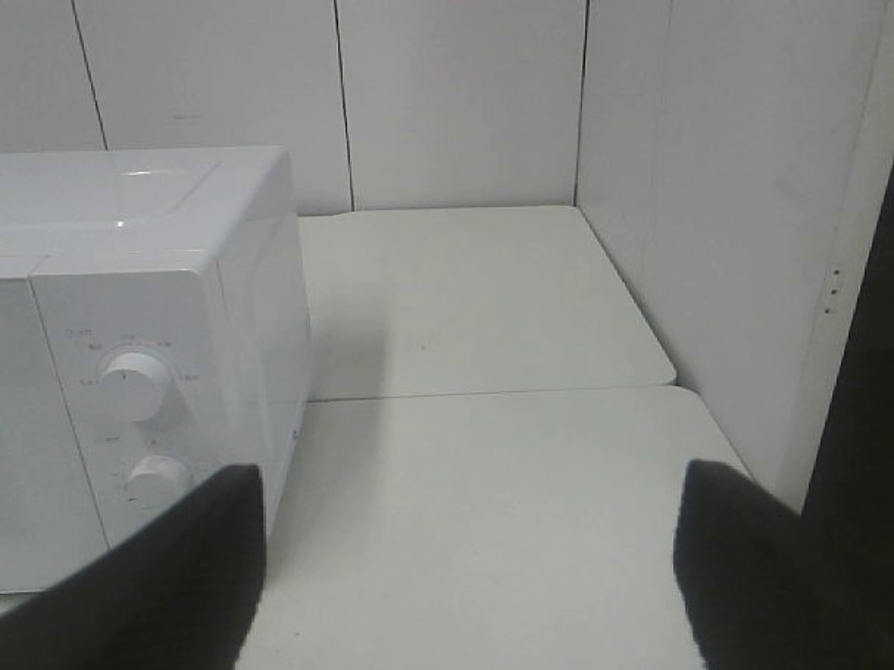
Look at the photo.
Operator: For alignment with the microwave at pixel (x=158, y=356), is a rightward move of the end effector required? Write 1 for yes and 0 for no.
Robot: 0
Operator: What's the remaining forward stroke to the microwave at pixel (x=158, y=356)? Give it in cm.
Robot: 30 centimeters.
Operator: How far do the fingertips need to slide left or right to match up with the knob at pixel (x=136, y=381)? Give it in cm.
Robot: 18 centimeters left.
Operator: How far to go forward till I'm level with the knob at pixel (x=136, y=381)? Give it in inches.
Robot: 11 inches.
